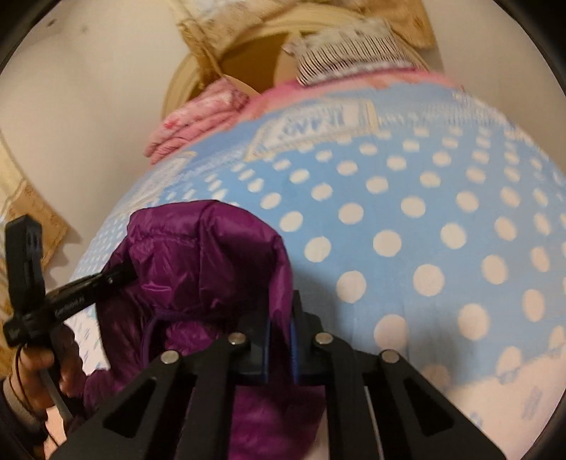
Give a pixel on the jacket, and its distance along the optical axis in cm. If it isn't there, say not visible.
[205, 262], 13 cm
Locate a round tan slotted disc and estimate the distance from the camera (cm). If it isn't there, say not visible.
not visible
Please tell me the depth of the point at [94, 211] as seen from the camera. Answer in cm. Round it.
about 132 cm
